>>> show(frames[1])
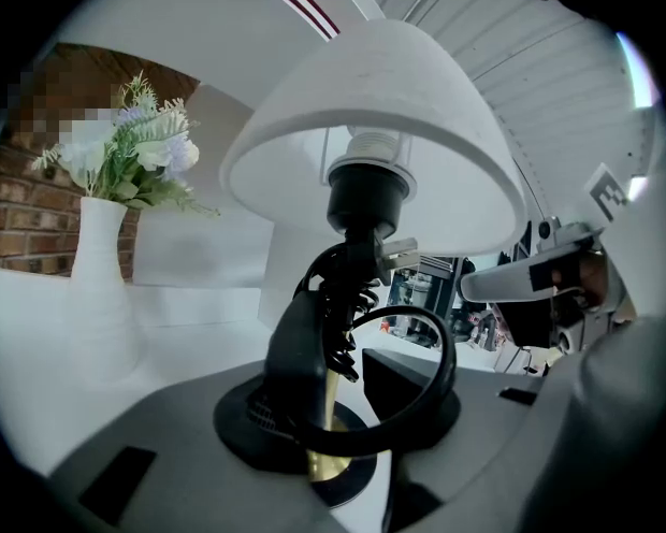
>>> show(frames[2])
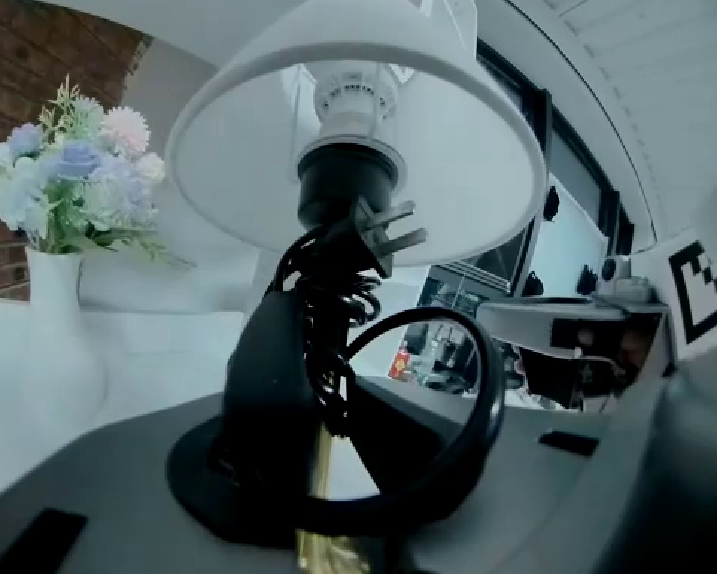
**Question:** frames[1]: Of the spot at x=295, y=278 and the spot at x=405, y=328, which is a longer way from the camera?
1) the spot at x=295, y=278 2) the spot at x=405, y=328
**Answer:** 2

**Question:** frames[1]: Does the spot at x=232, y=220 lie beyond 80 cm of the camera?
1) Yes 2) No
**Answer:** 2

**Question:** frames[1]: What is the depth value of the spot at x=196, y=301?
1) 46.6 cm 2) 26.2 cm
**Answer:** 2

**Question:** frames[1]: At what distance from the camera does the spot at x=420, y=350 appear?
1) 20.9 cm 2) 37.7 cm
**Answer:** 2

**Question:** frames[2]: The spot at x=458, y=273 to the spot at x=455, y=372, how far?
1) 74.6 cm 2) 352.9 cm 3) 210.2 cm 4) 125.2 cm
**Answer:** 1

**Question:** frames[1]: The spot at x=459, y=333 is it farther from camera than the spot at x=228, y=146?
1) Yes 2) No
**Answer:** 1

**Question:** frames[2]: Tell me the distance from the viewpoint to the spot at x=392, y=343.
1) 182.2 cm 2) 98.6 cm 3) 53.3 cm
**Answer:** 3

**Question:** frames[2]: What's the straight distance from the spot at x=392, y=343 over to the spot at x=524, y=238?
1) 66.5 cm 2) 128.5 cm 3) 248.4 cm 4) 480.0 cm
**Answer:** 2

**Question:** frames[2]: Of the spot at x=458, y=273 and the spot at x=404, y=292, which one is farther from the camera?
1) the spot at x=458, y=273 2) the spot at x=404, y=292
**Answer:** 1

